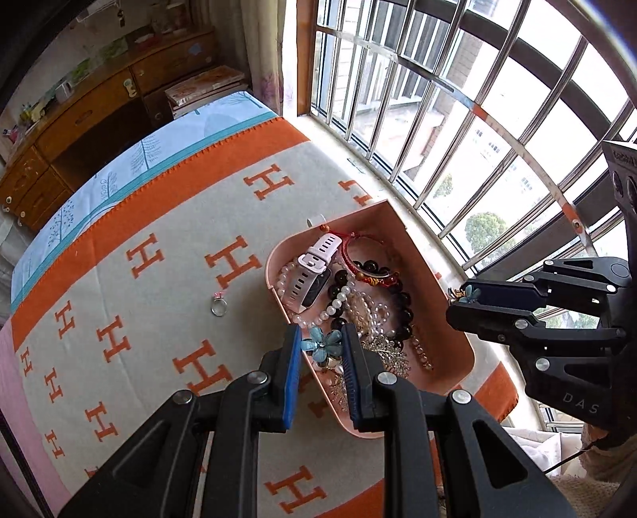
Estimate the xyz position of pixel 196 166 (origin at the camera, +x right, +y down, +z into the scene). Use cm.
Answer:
(-16.6, -14.2, 28.5)

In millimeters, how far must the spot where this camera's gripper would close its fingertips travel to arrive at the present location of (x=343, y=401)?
100

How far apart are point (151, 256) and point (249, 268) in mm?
125

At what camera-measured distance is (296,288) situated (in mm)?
180

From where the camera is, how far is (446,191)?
0.565 m

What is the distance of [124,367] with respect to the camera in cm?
18.8

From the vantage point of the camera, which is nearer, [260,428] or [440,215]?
[260,428]

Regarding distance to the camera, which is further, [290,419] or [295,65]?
[295,65]

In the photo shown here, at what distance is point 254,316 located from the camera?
221mm

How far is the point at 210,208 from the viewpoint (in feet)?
0.856

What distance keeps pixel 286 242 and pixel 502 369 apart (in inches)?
11.10

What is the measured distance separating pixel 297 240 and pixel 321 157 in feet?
0.509

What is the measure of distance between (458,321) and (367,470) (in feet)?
0.561

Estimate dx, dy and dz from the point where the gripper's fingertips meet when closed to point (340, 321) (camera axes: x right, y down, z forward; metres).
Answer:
(0.020, 0.010, 0.079)

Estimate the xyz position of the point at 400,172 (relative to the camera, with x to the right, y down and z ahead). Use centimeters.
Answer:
(25.9, -30.3, 68.5)

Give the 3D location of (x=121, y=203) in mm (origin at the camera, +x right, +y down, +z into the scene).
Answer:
(-280, -95, 258)

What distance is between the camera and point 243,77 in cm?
59.2

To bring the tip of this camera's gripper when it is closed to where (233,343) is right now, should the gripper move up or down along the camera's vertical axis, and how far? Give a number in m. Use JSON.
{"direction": "down", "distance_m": 0.033}

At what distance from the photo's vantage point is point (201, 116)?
13.17 inches

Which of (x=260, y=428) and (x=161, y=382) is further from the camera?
(x=161, y=382)

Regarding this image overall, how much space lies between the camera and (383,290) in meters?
0.232

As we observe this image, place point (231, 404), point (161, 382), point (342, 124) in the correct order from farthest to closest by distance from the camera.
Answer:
1. point (342, 124)
2. point (161, 382)
3. point (231, 404)

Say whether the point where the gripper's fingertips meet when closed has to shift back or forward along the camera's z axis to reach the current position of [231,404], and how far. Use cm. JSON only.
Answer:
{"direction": "back", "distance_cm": 6.6}

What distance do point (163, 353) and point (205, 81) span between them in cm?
82.0

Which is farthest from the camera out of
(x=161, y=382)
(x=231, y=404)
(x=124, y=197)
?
(x=124, y=197)

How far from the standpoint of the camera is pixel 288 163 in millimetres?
291

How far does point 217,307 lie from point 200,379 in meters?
0.072
